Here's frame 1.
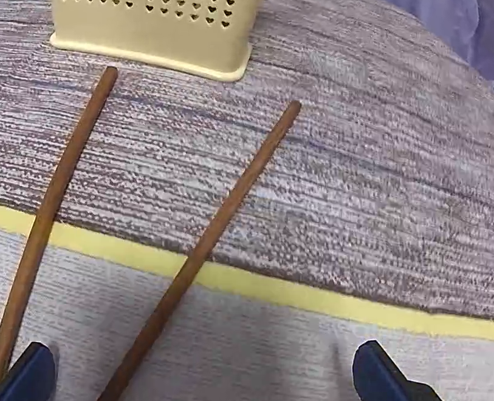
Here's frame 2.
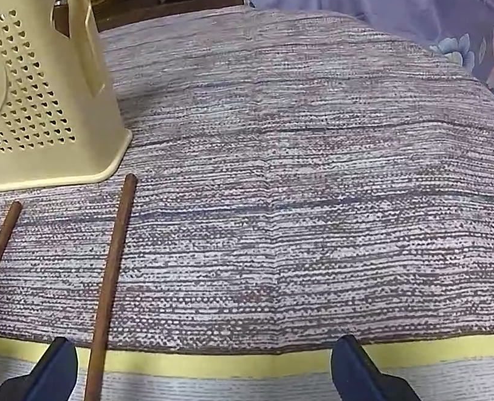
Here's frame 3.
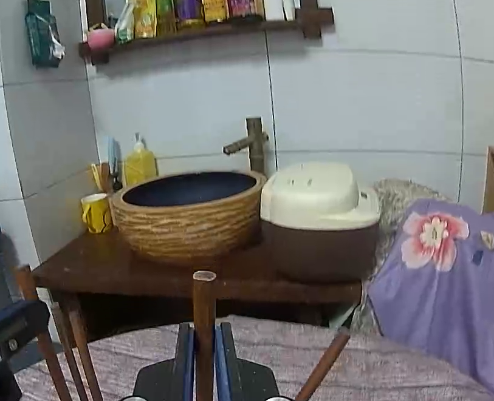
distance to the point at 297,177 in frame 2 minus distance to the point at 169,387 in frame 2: 9 centimeters
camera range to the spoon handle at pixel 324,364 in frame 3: 18 centimeters
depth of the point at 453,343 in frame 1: 14 centimeters
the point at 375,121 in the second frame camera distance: 26 centimeters
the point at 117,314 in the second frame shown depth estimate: 17 centimeters
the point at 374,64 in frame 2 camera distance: 33 centimeters
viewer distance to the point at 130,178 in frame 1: 16 centimeters
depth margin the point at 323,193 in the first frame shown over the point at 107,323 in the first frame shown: 7 centimeters
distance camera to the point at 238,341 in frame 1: 12 centimeters
